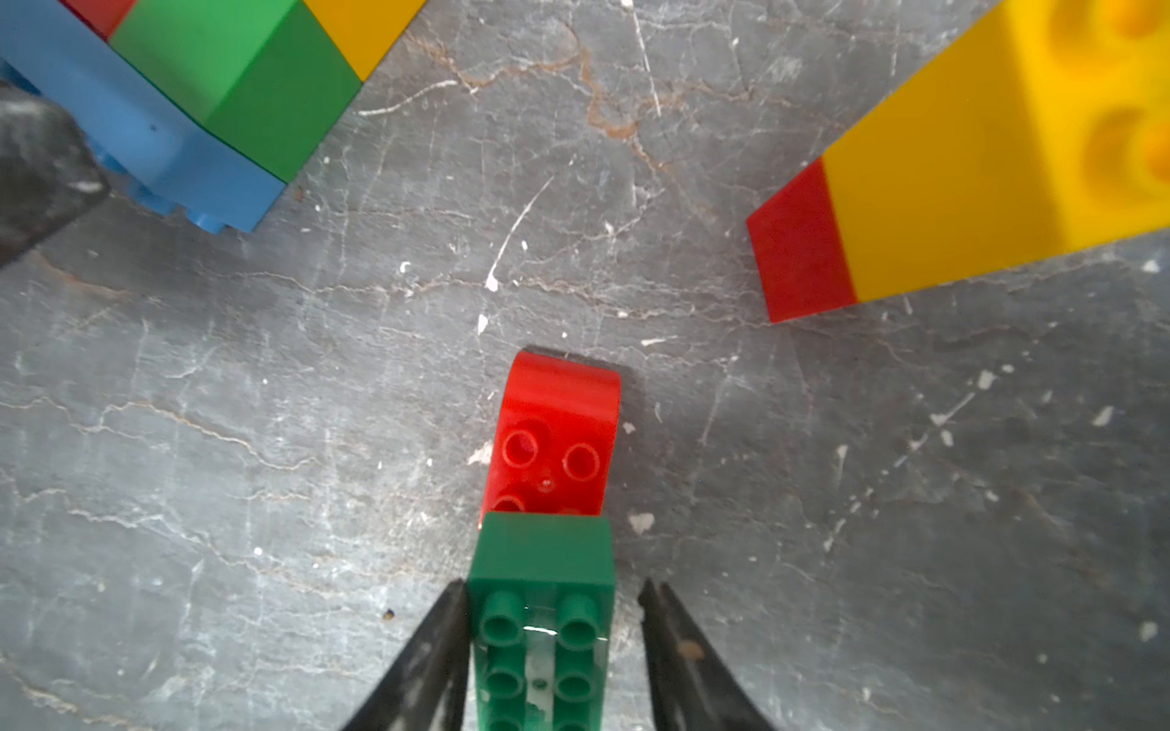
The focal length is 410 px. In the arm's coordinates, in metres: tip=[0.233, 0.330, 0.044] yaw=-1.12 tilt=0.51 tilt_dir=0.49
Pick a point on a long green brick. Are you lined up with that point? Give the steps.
Long green brick: pixel (245, 62)
Where the gripper would land: (566, 599)
Error right in the image ≈ -0.079 m
Error up in the image ≈ 0.119 m
Image right, in the arm's axes = (cos(yaw), sin(yaw)) = (cos(-1.12), sin(-1.12)) = (0.436, -0.900)
Image up, in the arm's axes = (-sin(yaw), cos(yaw)) = (0.900, 0.436)
Move = error right × image right + error up × image up = -0.079 × (0.436, -0.900) + 0.119 × (0.900, 0.436) = (0.073, 0.123) m
New position = tip + move = (0.233, 0.330) + (0.073, 0.123) = (0.306, 0.453) m
Distance to move = √(0.073² + 0.123²) = 0.143 m
Lined up (within 0.02 m)? 0.143 ≥ 0.02, so no
